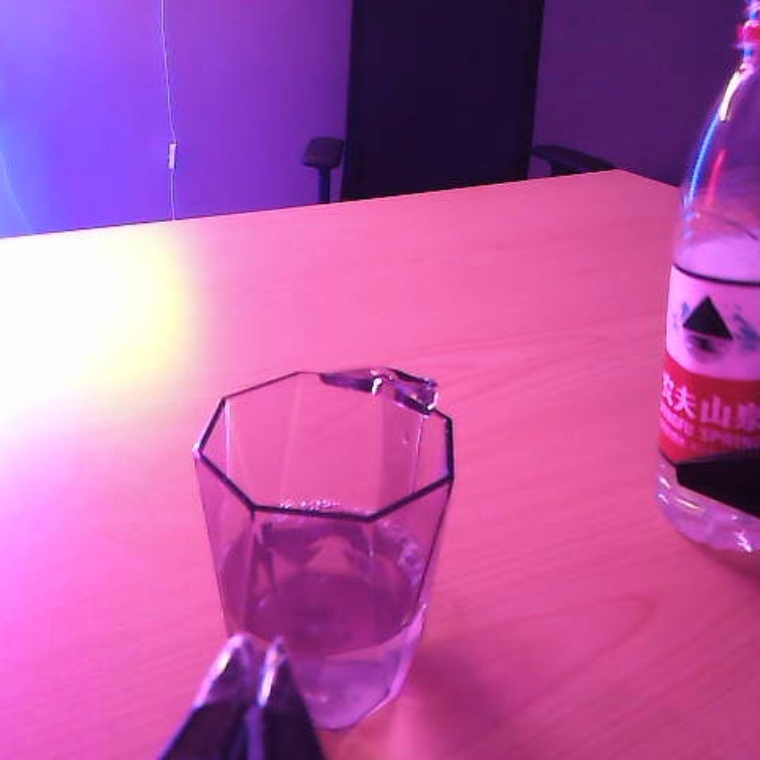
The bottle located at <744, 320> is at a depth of 10.5 inches.
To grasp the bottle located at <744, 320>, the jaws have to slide right.
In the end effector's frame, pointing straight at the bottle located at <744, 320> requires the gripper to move down.
